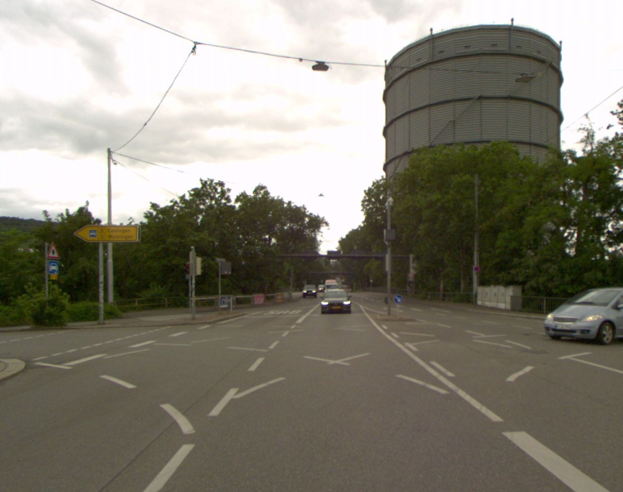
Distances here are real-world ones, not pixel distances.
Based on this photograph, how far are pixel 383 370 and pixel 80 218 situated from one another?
31515 millimetres

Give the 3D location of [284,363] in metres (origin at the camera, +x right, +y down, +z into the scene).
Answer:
(-0.56, 2.55, 9.78)

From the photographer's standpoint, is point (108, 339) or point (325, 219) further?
point (325, 219)

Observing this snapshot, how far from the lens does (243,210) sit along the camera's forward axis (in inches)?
2039

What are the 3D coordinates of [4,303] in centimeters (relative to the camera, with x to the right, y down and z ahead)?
(-1874, 368, 2993)

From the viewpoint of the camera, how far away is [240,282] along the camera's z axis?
48.5 meters

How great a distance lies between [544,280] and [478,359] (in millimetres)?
19132

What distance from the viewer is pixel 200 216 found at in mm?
49844

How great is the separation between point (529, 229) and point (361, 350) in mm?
19256

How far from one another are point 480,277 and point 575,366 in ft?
88.8

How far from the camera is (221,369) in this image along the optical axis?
9.32m

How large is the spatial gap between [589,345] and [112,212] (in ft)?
102

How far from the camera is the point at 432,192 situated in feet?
134

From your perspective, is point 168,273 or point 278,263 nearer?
point 168,273

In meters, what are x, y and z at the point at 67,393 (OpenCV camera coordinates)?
(-4.00, 2.46, 7.79)

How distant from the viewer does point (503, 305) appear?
3028 centimetres

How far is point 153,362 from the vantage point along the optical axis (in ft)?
34.7

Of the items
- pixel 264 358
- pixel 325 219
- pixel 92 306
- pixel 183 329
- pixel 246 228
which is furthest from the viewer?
pixel 325 219

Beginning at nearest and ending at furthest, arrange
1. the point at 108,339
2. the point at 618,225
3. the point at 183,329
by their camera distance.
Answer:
1. the point at 108,339
2. the point at 183,329
3. the point at 618,225

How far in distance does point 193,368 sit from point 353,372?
343 centimetres

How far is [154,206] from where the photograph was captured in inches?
1590

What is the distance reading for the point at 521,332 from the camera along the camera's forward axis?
50.9ft

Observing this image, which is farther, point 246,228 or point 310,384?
point 246,228
